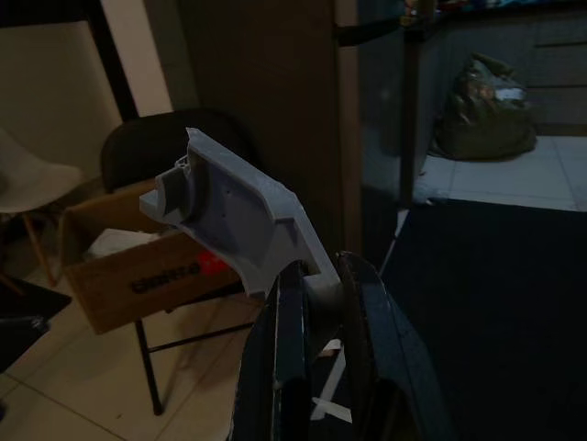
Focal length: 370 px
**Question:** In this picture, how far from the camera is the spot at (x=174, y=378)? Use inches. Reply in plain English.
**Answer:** The camera is separated from the spot at (x=174, y=378) by 40.7 in.

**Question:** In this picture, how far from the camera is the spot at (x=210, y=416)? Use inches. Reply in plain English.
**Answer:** The camera is separated from the spot at (x=210, y=416) by 36.2 in.

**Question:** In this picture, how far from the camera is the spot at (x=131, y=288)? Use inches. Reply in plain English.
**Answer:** The camera is separated from the spot at (x=131, y=288) by 30.2 in.

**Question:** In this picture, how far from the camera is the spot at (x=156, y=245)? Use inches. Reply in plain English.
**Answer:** The camera is separated from the spot at (x=156, y=245) by 29.7 in.

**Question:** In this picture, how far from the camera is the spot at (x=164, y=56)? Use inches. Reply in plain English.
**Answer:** The camera is separated from the spot at (x=164, y=56) by 37.6 in.

